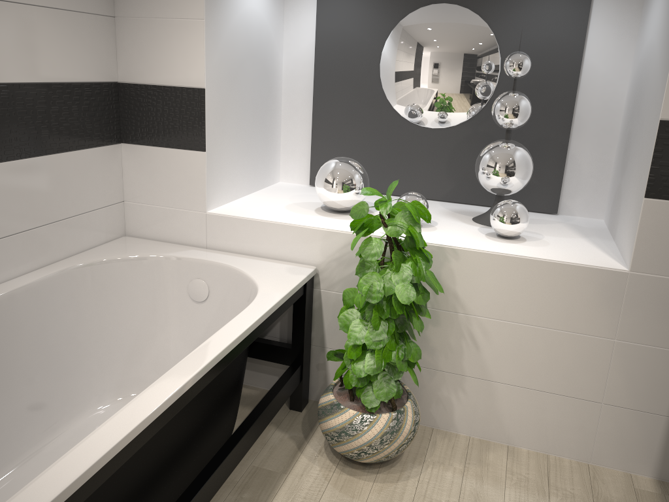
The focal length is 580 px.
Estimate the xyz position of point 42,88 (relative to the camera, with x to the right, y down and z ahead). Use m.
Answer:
(-1.13, -0.56, 2.24)

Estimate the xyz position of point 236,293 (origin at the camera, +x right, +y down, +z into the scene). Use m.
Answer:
(-0.42, 0.26, 2.48)

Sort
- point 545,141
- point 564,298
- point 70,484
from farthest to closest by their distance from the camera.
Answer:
point 545,141
point 564,298
point 70,484

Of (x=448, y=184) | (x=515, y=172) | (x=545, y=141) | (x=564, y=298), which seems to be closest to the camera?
(x=564, y=298)

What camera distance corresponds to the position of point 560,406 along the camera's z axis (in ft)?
7.78

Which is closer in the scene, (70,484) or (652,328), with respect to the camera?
(70,484)

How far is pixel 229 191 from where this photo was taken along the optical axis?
9.39 ft

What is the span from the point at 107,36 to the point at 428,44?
1.52 m

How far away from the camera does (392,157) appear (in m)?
3.17

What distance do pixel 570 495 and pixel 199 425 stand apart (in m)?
1.42

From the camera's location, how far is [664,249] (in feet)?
6.90

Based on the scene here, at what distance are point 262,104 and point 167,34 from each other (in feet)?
2.25

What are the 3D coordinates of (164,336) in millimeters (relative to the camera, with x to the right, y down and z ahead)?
(-778, 477, 2648)

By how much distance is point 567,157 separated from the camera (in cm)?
292

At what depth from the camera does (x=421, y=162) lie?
10.3 ft

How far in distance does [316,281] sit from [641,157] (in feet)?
4.60

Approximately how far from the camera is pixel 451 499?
2155 mm

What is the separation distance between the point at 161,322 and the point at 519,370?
158 centimetres

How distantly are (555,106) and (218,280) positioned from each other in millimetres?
1828

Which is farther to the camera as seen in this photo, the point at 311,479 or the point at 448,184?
the point at 448,184

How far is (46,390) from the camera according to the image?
90.2 inches

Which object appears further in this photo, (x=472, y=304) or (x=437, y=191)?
(x=437, y=191)

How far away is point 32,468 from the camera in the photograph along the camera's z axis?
214 cm
